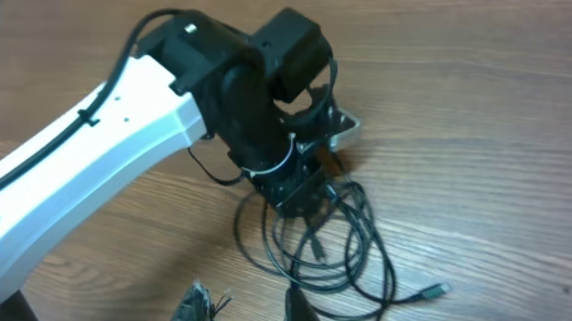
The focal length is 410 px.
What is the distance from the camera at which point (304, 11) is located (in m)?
0.64

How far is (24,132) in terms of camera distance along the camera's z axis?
0.72 metres

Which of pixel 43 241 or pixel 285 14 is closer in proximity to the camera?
pixel 43 241

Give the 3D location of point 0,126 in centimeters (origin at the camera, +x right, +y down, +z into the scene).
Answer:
(-55.1, -6.7, 74.8)

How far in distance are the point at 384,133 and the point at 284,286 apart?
234 millimetres

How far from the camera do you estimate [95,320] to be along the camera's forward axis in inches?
22.04

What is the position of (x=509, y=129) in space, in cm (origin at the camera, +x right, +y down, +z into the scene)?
(26.6, -3.7, 49.9)

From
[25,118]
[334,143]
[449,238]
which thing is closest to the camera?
[334,143]

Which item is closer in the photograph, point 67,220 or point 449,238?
point 67,220

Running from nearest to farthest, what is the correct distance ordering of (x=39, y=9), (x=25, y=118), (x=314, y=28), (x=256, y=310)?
1. (x=314, y=28)
2. (x=256, y=310)
3. (x=25, y=118)
4. (x=39, y=9)

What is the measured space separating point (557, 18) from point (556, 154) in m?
0.18

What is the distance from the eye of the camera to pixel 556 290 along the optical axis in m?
0.43

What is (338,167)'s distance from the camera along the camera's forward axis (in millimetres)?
536

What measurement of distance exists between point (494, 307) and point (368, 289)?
13.2 cm

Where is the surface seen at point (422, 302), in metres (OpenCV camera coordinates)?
(0.151, 0.159, 0.462)

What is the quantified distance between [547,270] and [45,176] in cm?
48.1

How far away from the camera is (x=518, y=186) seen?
1.561 ft

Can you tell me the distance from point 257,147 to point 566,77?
0.40 m

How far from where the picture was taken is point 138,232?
1.928ft

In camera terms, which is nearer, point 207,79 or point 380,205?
point 207,79

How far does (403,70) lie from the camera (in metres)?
0.56

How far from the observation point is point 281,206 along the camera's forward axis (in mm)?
413

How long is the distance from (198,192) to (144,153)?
0.32 m
